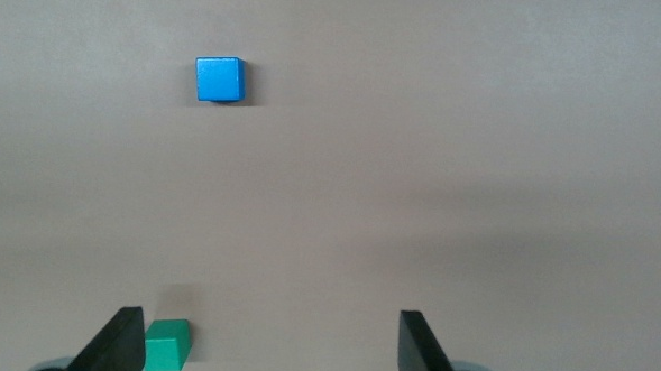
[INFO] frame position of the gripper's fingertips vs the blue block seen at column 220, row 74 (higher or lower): lower
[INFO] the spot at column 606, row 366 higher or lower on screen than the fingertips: lower
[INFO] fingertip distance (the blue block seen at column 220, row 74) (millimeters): 391
